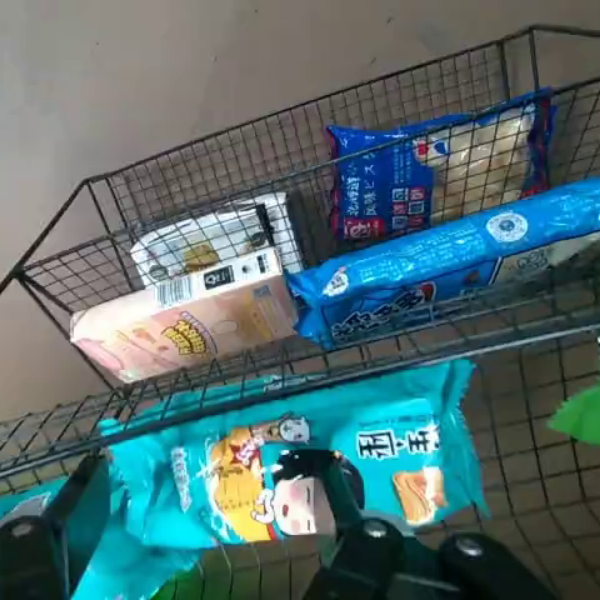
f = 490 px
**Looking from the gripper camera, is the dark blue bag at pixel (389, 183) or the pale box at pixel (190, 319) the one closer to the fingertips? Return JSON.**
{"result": "pale box"}

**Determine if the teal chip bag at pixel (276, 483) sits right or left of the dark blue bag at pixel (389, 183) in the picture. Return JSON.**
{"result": "left"}

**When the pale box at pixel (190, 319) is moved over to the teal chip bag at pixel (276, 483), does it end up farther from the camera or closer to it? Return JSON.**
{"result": "closer"}

